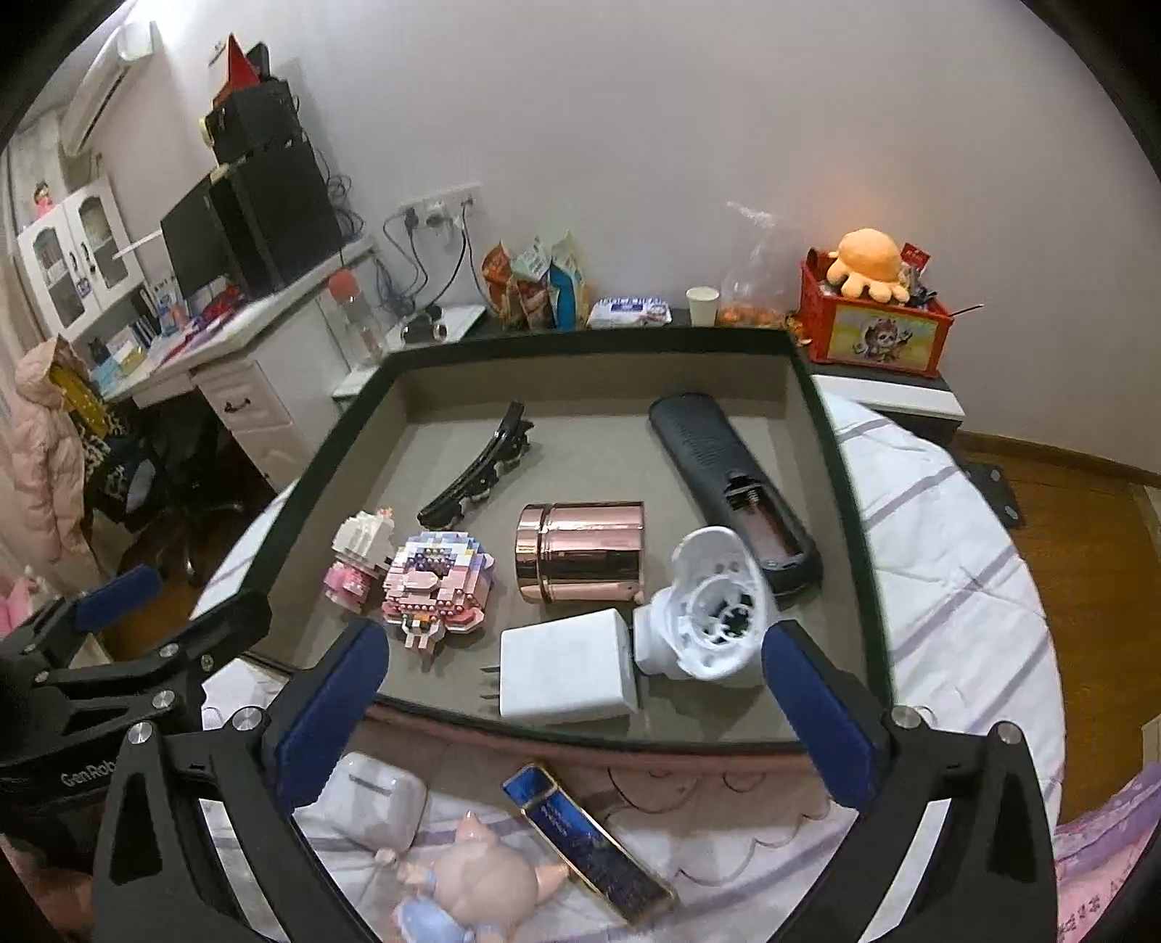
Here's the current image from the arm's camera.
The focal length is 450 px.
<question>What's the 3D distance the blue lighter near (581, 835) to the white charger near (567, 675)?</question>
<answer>Approximately 2.5 in</answer>
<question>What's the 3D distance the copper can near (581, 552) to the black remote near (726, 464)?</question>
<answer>Approximately 4.0 in</answer>
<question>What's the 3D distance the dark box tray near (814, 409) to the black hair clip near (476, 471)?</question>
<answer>Approximately 7.4 in</answer>
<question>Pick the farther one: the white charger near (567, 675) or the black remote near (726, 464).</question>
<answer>The black remote</answer>
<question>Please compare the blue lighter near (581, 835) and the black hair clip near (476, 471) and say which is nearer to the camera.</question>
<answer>The blue lighter</answer>
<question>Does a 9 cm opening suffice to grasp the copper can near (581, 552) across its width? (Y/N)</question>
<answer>Y</answer>
